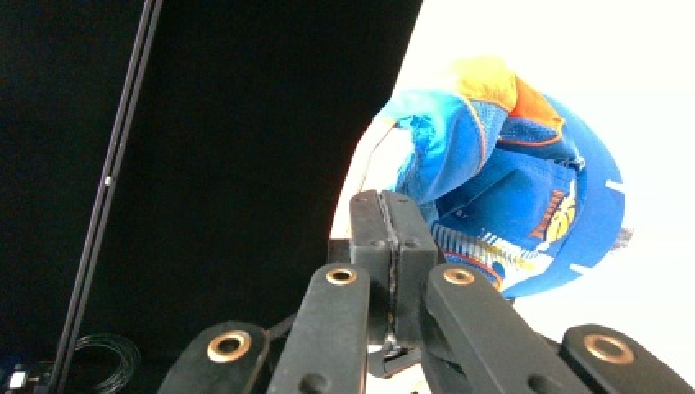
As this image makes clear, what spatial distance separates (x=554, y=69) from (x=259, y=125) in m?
0.94

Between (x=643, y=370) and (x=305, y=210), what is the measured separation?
1.28 m

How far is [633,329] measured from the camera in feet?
0.89

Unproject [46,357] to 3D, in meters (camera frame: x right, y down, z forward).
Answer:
(-0.943, 0.501, 1.114)

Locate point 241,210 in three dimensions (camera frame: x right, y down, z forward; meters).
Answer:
(-0.360, 0.045, 1.228)

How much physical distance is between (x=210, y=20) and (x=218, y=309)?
97.7 cm

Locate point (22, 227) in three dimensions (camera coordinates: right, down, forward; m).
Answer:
(-0.902, 0.082, 0.984)

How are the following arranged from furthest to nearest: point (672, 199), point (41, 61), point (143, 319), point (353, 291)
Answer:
point (143, 319)
point (41, 61)
point (672, 199)
point (353, 291)

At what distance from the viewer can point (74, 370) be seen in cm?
117.5

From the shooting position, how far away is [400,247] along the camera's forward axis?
8.3 cm

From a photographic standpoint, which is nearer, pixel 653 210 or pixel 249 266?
pixel 653 210

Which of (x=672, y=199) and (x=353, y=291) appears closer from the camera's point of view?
(x=353, y=291)

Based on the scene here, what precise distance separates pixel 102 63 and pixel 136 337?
0.90 m

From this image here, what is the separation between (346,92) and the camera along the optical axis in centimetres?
122.6

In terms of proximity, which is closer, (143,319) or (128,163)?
(128,163)

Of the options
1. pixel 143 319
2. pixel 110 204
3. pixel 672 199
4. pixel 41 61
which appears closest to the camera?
pixel 672 199

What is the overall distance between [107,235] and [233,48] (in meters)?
0.69

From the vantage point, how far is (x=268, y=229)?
4.225 ft

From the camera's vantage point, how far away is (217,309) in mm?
1318

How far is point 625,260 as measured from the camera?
11.17 inches

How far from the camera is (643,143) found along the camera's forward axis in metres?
0.29

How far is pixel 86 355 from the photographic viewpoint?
117.8 centimetres

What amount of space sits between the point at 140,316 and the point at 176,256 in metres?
0.25
